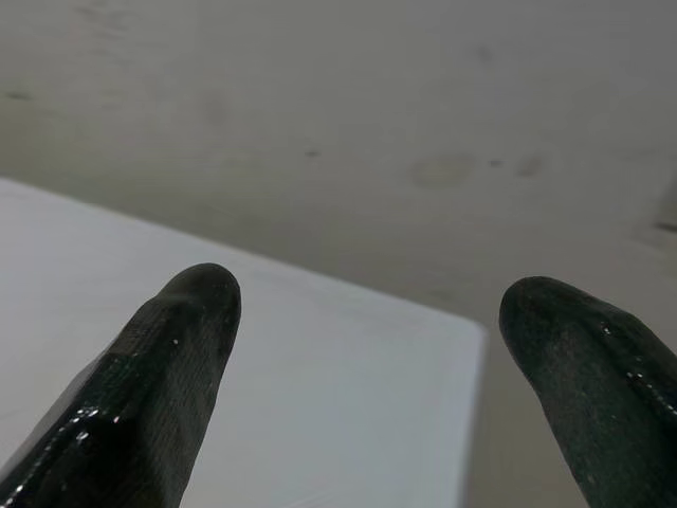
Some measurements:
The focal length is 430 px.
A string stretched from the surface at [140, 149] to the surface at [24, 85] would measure 11 inches.
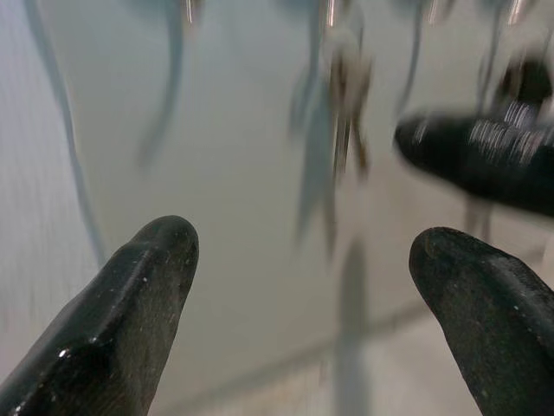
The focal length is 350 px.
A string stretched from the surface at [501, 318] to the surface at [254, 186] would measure 4 inches.
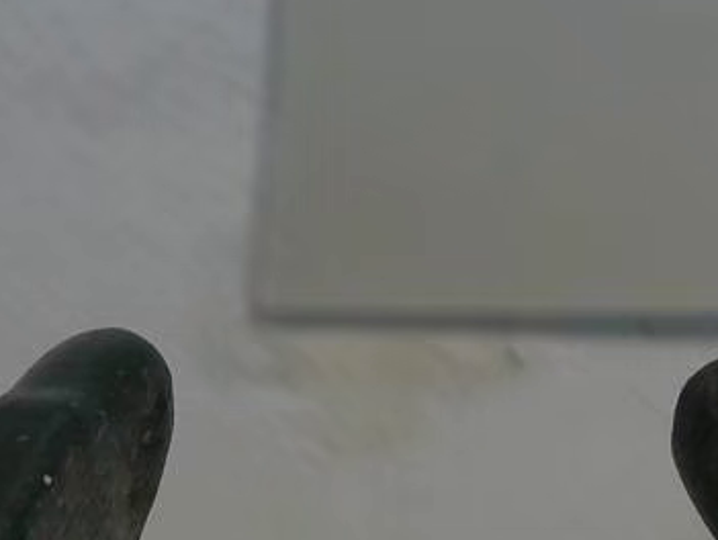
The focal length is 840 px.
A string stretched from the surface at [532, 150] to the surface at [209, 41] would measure 4 inches.
